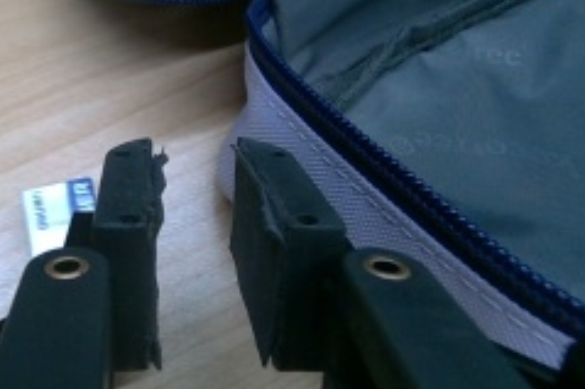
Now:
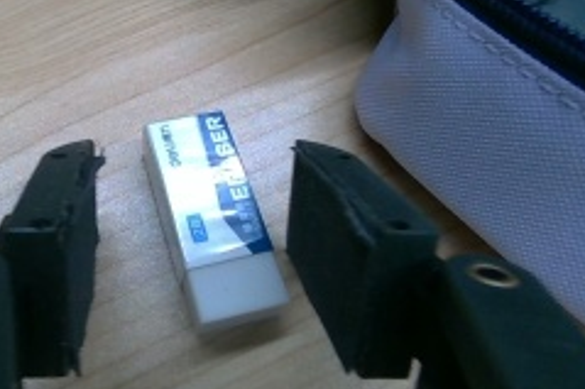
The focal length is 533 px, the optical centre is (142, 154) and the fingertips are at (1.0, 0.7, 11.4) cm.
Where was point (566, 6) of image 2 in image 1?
[411, 71]
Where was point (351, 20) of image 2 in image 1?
[225, 87]
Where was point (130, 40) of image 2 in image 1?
[26, 110]
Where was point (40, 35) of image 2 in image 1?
out of view
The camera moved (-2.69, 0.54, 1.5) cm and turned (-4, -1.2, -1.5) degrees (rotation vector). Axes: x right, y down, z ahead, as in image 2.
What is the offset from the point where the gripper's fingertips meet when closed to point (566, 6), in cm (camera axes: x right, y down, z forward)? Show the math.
Match in image 1: (411, 71)
Lens distortion: small
Corrected for the turn = (411, 71) rotated by (4, 1.2, 1.5) degrees = (431, 39)
Disparity in x = 431 - 566 = -135 px
Pixels from centre = 431 - 142 = 289 px
Depth = (focal length * move right - pixels from centre * move ahead) / disparity = (533 * (-2.69) - 289 * 1.5) / (-135) = (-1433.77 - 433.5) / (-135) = -1867.27 / (-135) = 13.8 cm
Right of the camera = (x - centre x) * depth / focal length = (566 - 142) * 13.8 / 533 = 11.0 cm
Down from the camera = (y - centre y) * depth / focal length = (6 - 154) * 13.8 / 533 = -3.8 cm
Offset = (right, down, depth) - fingertips = (11.0, -3.8, 13.8) - (1.0, 0.7, 11.4) = (10.0, -4.5, 2.4) cm
Between the fingers? no
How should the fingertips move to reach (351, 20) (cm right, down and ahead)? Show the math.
Match in image 1: (225, 87)
Lens distortion: small
Corrected for the turn = (225, 87) rotated by (4, 1.2, 1.5) degrees = (240, 51)
Disparity in x = 240 - 351 = -111 px
Pixels from centre = 240 - 142 = 98 px
Depth = (focal length * move right - pixels from centre * move ahead) / disparity = (533 * (-2.69) - 98 * 1.5) / (-111) = (-1433.77 - 147) / (-111) = -1580.77 / (-111) = 14.2 cm
Right of the camera = (x - centre x) * depth / focal length = (351 - 142) * 14.2 / 533 = 5.6 cm
Down from the camera = (y - centre y) * depth / focal length = (20 - 154) * 14.2 / 533 = -3.6 cm
Offset = (right, down, depth) - fingertips = (5.6, -3.6, 14.2) - (1.0, 0.7, 11.4) = (4.6, -4.3, 2.8) cm
Between the fingers? no
